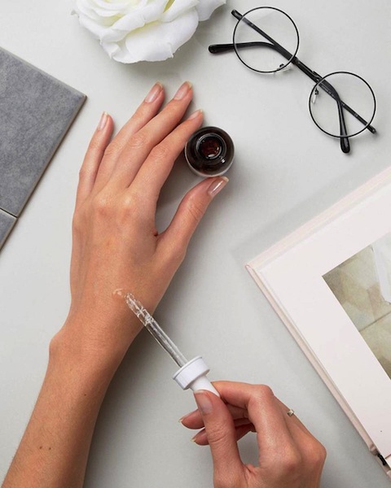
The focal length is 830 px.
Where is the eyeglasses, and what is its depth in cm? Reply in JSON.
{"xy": [283, 55], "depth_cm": 59.8}
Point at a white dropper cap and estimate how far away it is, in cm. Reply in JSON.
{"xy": [195, 376], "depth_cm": 50.3}
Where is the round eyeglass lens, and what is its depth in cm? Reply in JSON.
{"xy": [265, 39], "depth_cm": 60.1}
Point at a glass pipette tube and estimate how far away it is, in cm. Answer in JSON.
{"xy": [155, 329], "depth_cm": 57.0}
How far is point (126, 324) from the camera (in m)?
0.576
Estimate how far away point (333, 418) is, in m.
0.594
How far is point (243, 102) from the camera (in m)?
0.599
